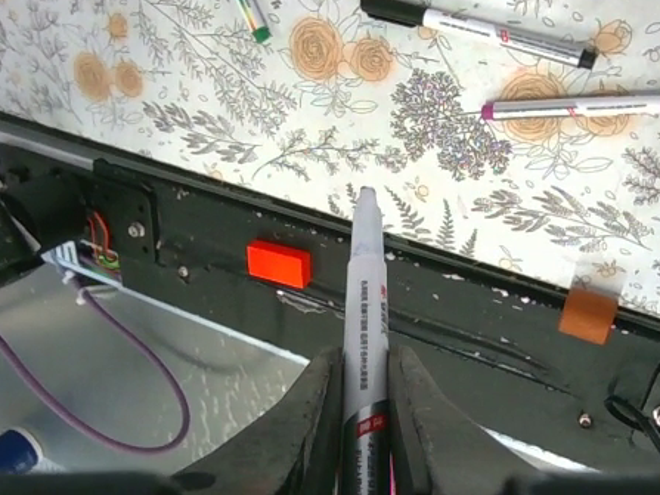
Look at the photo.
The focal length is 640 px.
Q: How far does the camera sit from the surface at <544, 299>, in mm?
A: 417
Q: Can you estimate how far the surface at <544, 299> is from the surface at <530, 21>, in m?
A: 0.174
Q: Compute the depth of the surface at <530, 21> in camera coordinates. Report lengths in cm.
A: 35.5
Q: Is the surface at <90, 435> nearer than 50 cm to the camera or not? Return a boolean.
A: False
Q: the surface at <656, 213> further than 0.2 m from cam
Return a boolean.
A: True
